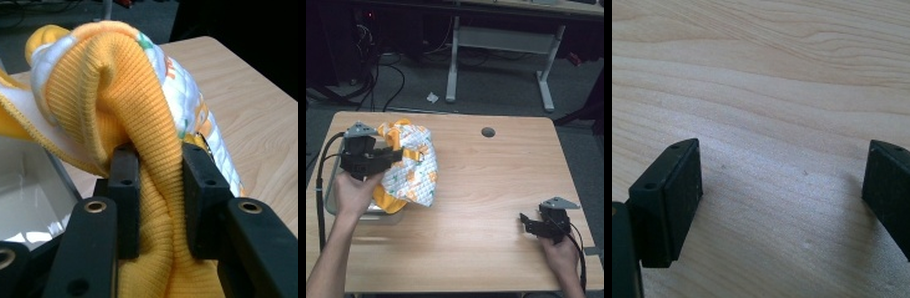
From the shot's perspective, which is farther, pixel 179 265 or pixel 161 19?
pixel 161 19

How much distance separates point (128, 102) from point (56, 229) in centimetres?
23.6

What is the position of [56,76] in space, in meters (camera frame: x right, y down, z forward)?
(-0.032, -0.025, 0.090)

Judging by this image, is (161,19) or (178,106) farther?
(161,19)

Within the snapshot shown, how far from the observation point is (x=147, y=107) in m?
0.089

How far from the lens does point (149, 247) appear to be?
8.9 centimetres

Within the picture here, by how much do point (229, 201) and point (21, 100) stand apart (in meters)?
0.086

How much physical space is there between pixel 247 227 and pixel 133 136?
0.046m

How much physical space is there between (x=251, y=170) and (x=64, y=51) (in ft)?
1.242

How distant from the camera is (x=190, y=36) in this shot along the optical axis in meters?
1.457

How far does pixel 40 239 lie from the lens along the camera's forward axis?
27.2 centimetres

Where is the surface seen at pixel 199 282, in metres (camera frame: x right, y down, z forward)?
(0.016, 0.042, 0.085)

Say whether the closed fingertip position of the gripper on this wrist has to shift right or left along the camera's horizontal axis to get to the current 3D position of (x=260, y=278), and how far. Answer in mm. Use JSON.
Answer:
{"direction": "right", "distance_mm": 20}

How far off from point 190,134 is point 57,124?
0.057 metres

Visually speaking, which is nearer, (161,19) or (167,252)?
(167,252)

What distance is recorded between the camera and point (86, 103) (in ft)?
0.282

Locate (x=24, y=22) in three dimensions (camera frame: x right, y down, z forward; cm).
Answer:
(-80.9, -81.7, 168.4)

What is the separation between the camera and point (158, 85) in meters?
0.091

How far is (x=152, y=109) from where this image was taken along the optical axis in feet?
0.294

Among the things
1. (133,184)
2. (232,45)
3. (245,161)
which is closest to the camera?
(133,184)

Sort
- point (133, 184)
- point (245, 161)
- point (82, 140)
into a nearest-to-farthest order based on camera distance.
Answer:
point (133, 184)
point (82, 140)
point (245, 161)

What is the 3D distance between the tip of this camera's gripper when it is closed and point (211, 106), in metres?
0.402

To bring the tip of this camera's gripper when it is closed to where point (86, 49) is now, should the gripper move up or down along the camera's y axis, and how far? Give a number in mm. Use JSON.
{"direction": "up", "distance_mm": 40}

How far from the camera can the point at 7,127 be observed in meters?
0.129

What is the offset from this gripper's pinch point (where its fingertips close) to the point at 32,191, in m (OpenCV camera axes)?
(-0.136, 0.042, 0.188)

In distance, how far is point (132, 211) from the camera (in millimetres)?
77

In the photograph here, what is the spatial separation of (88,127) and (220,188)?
0.152 feet
